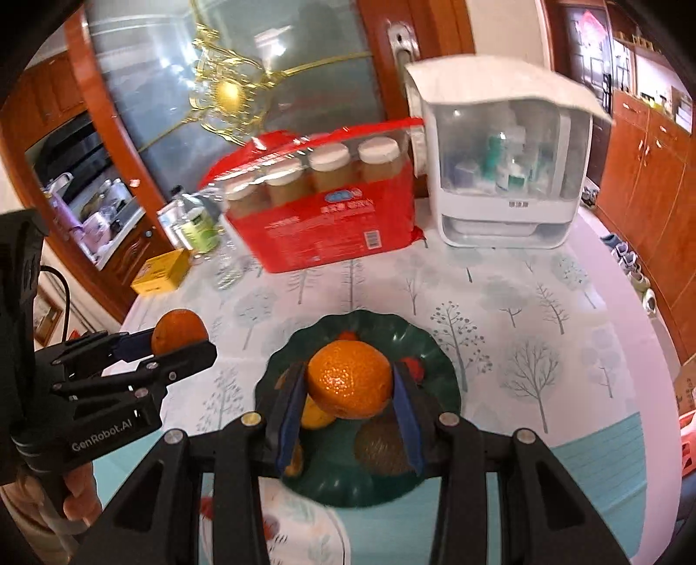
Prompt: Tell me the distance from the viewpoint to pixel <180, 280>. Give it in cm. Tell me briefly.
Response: Depth: 55 cm.

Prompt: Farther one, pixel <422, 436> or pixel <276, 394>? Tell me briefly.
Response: Pixel <276, 394> is further away.

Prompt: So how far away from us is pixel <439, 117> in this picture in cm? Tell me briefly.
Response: The depth is 26 cm.

